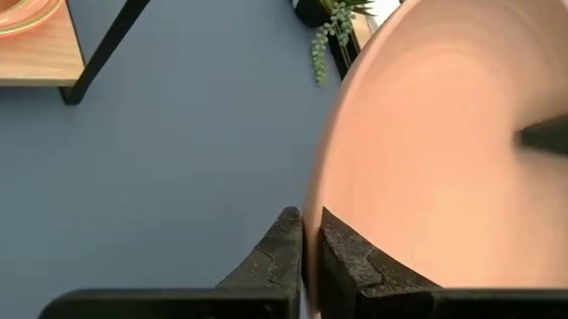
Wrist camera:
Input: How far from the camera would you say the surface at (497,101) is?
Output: about 164 millimetres
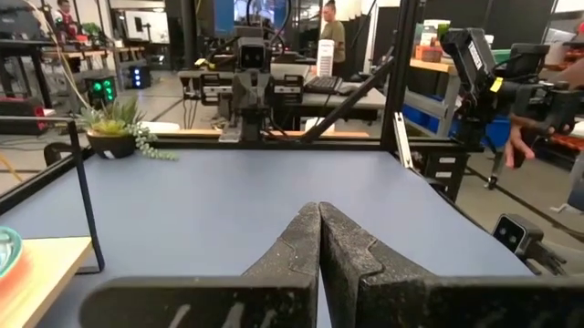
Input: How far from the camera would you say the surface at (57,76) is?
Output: about 3738 millimetres
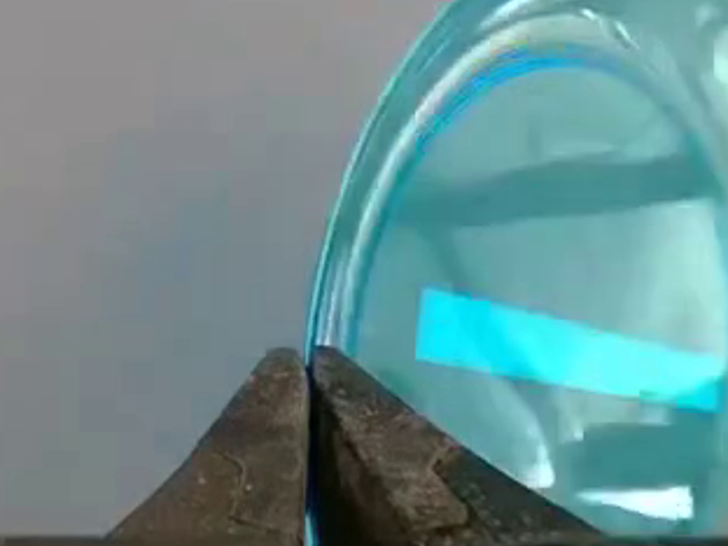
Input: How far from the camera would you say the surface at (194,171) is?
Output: about 164 millimetres
